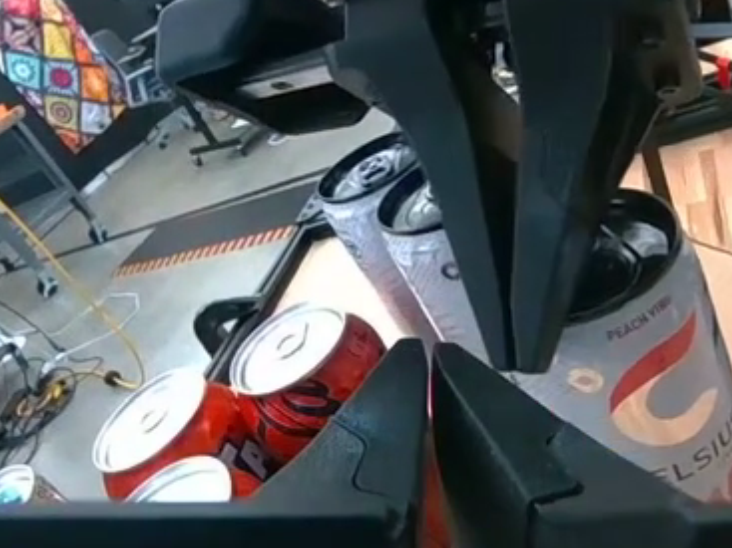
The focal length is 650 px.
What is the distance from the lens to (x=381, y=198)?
10.08 inches

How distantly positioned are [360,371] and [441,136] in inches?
5.05

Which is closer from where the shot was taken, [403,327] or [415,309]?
[415,309]

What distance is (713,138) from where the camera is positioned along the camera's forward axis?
0.516 meters

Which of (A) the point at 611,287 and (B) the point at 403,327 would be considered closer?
(A) the point at 611,287

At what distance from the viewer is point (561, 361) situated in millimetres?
152

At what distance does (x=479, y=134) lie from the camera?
0.459 ft

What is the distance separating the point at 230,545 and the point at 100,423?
266.1 centimetres

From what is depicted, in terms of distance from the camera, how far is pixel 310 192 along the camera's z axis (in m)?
3.253

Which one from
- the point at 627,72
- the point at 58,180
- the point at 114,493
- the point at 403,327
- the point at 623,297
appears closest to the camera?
the point at 627,72

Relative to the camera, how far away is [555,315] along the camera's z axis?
0.437ft

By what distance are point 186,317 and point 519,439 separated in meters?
2.848

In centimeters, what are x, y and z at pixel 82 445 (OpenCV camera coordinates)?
(-103.1, 62.4, 236.6)

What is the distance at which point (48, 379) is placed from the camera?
296.7cm

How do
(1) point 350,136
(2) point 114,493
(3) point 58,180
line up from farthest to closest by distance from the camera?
1. (3) point 58,180
2. (1) point 350,136
3. (2) point 114,493

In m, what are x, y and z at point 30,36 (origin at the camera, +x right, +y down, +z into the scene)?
(-2.653, -1.882, 5.039)

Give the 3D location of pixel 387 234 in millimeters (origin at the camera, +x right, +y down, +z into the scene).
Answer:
(8, -14, 224)

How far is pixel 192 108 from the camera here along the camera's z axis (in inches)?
182.23

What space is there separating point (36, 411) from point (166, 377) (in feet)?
9.362

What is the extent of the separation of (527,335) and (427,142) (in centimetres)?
4.7

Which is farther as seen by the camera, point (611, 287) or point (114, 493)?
point (114, 493)

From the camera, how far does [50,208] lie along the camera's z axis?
4487 mm
